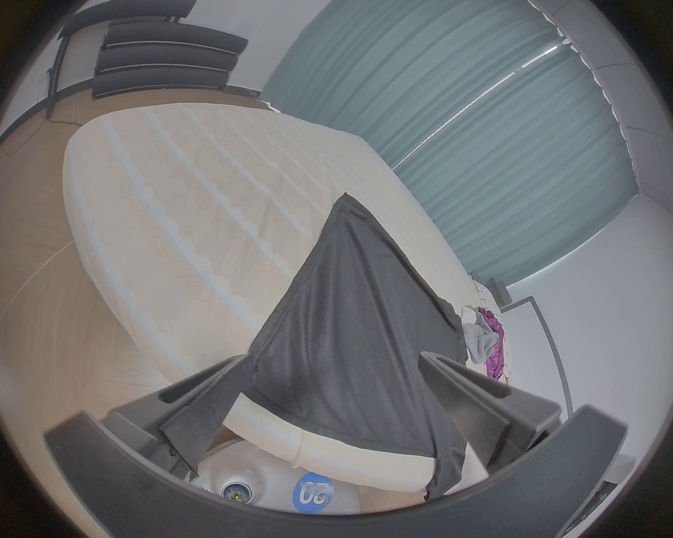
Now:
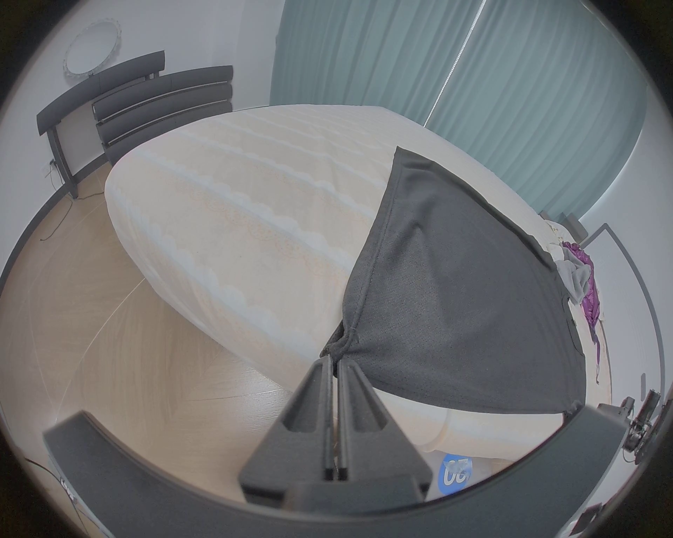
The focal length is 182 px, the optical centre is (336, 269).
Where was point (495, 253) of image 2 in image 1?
[391, 317]
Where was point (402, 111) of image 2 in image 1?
[380, 148]
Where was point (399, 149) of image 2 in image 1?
[345, 196]
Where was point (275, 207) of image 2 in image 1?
[197, 244]
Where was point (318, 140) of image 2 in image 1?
[270, 169]
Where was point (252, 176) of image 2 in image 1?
[189, 202]
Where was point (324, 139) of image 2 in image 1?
[278, 169]
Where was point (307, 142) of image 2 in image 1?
[259, 169]
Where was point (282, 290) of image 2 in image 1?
[184, 325]
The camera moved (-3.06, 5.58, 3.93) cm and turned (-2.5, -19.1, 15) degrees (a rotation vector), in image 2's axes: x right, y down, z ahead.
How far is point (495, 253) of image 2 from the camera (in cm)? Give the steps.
Same point in image 1: (391, 317)
Lens distortion: too large to triangulate
Depth ≈ 21.8 cm
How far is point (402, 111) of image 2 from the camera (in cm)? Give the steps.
Same point in image 1: (380, 148)
Lens distortion: too large to triangulate
Depth ≈ 113.7 cm
